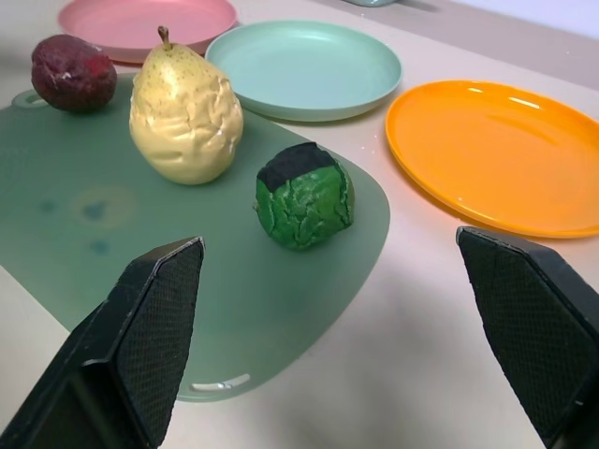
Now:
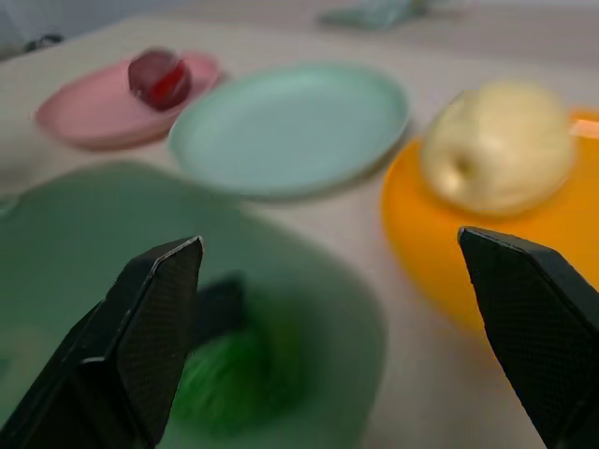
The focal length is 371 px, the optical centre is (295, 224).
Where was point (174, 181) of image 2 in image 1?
hidden
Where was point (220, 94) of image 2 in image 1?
[242, 32]
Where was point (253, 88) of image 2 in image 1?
[269, 34]
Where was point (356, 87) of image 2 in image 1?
[357, 50]
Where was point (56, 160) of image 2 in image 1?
hidden
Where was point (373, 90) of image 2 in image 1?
[372, 54]
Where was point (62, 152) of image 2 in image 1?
hidden
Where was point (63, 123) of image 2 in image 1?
[82, 31]
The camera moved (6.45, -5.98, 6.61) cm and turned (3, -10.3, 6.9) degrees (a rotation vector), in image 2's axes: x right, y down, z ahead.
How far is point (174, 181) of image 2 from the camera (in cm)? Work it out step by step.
Match in image 1: hidden, so can't triangulate
Depth ≈ 28.8 cm
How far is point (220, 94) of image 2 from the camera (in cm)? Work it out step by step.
Match in image 1: (242, 32)
Lens distortion: small
Corrected for the turn = (242, 32) rotated by (-3, 10.3, -6.9) degrees = (289, 62)
Shift in x = 289 − 220 = 69 px
Pixels from centre = 289 − 295 = -6 px
Depth = (focal length × move right − pixels from centre × move ahead) / shift = (371 × 6.45 − (-6) × 6.61) / 69 = (2392.95 − (-39.66)) / 69 = 2432.61 / 69 = 35.3 cm
